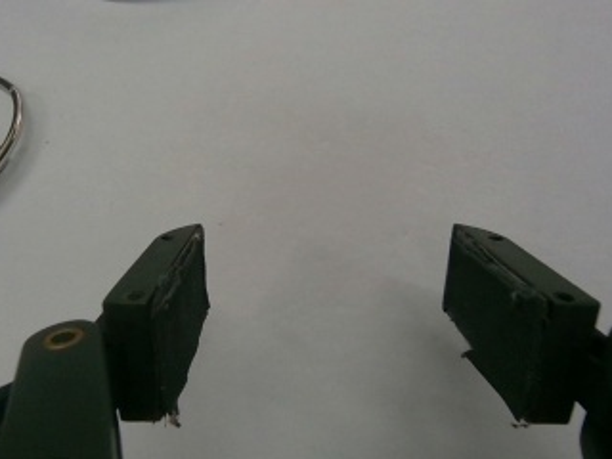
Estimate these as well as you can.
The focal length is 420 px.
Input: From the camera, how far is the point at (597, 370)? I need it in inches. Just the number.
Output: 2.6
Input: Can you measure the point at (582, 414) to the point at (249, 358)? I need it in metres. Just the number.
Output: 0.087
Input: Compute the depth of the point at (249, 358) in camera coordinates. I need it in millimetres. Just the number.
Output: 119
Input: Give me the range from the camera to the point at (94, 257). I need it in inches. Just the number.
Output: 5.4
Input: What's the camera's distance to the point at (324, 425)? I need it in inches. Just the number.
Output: 4.3
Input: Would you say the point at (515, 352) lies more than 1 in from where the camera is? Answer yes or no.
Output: yes
